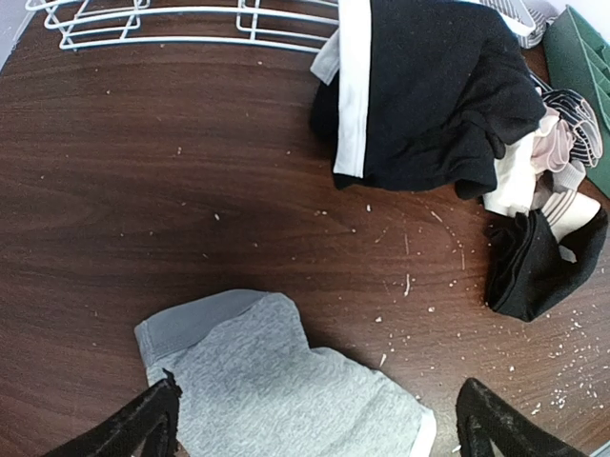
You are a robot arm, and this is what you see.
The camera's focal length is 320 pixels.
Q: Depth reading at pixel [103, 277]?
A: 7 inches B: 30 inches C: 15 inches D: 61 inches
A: A: 7 inches
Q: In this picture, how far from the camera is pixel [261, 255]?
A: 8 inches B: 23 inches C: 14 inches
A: A: 8 inches
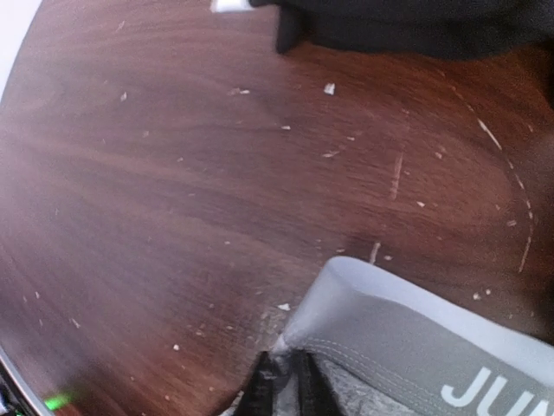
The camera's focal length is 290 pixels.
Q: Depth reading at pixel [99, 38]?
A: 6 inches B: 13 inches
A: A: 6 inches
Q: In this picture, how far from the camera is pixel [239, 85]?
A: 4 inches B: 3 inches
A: A: 4 inches
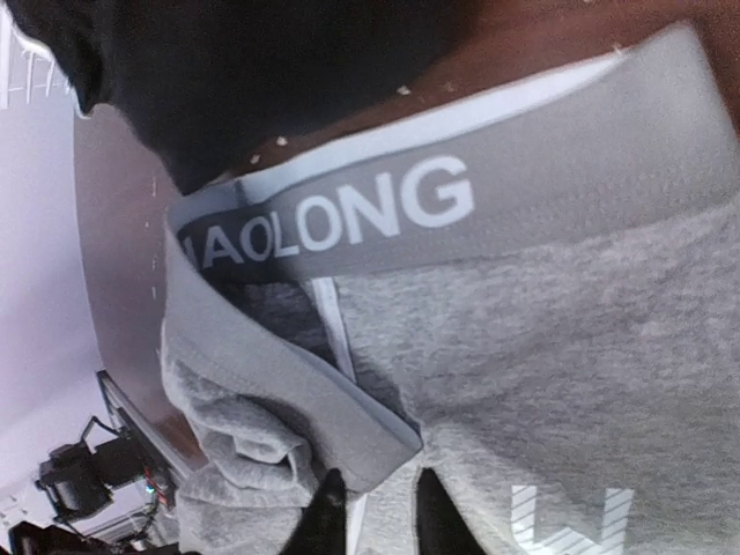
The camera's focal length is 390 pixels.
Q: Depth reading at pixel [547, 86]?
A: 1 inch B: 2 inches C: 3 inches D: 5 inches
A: C: 3 inches
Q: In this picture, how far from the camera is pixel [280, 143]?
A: 5 inches
